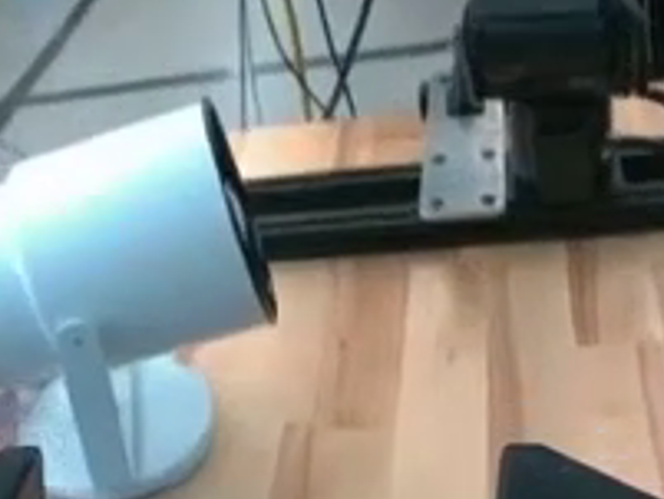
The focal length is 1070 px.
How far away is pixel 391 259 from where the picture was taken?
65.7 centimetres

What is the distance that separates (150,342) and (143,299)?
0.026 m

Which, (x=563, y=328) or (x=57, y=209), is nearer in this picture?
(x=57, y=209)

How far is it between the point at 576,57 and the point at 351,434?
221 mm

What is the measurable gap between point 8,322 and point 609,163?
1.210 feet

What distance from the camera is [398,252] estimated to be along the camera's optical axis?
26.07 inches

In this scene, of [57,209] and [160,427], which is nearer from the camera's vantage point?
[57,209]

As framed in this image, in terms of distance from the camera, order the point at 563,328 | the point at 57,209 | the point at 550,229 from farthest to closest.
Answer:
the point at 550,229 → the point at 563,328 → the point at 57,209

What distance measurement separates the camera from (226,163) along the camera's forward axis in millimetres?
475

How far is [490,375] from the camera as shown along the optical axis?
1.833ft

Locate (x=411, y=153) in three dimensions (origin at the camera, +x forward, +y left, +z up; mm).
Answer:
(745, -51, 64)

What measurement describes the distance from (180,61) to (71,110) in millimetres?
371

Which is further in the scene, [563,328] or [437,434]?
[563,328]

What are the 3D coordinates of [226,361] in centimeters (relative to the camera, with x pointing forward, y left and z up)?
(60.3, 6.1, -6.4)

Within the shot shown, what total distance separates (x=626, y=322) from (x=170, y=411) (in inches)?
9.47

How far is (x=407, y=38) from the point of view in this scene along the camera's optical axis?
2831 millimetres

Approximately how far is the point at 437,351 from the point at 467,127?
205 millimetres

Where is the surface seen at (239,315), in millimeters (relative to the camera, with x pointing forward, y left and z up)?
(467, 41, -29)

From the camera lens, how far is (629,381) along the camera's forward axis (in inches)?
21.22

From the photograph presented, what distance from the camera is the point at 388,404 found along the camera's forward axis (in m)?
0.551

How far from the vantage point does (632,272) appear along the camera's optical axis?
0.611 meters

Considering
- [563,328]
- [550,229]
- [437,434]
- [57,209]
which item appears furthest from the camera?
[550,229]

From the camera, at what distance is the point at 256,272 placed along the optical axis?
0.466m
